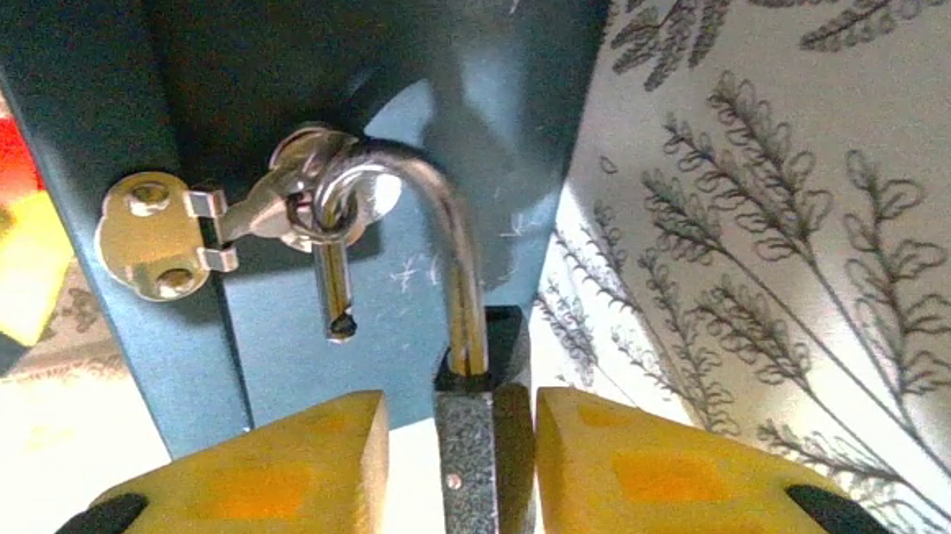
Checking alignment with the hasp at pixel (171, 235): does the arm go left or right?
left
distance from camera to the hasp at pixel (171, 235)? (in centimeters)
8.3
